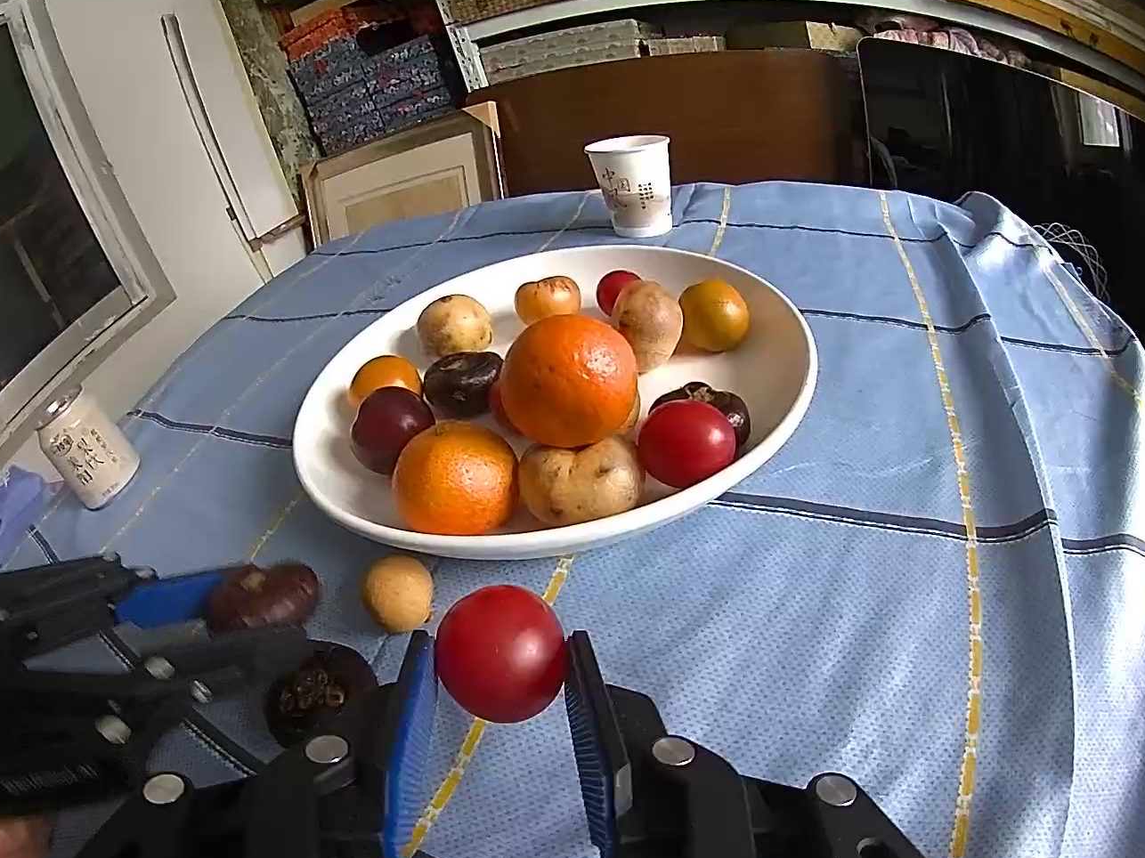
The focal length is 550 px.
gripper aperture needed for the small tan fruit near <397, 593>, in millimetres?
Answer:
27 millimetres
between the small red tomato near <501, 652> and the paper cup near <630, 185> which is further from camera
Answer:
the paper cup
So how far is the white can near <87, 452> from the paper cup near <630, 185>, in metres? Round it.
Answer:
0.49 metres
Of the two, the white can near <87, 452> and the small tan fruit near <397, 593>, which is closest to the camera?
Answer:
the small tan fruit
